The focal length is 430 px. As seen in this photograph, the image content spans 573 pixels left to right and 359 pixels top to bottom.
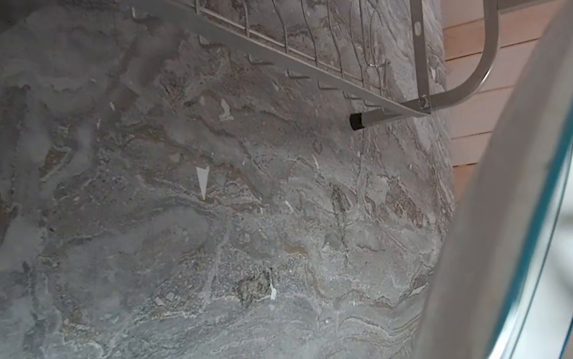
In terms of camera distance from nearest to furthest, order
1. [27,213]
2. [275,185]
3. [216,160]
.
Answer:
[27,213] < [216,160] < [275,185]

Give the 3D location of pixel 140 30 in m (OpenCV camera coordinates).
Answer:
(-0.073, -0.073, 0.270)

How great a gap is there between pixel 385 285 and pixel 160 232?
283 mm

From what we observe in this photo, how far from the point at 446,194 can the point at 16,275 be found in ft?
1.939

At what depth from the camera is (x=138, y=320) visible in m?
0.243

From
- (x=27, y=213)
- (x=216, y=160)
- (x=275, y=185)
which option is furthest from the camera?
(x=275, y=185)

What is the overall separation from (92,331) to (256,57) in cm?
20.2

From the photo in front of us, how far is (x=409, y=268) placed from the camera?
0.522 m

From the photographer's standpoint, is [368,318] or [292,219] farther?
[368,318]

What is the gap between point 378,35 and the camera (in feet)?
1.692

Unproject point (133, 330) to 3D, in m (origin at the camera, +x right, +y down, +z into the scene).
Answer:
(-0.075, 0.074, 0.241)

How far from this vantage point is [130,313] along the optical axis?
0.241 m

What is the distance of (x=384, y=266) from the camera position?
0.470 meters

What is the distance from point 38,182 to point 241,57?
156mm

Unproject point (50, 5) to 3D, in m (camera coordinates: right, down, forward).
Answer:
(-0.100, -0.071, 0.236)

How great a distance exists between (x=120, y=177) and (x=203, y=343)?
101 mm

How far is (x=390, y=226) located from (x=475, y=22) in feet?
1.582

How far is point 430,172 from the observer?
24.20 inches

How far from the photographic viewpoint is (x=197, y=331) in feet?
0.885

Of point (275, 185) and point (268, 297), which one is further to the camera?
point (275, 185)

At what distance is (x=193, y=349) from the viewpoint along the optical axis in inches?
10.48

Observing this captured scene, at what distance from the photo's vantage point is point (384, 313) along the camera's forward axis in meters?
0.458

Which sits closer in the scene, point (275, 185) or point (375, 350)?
point (275, 185)
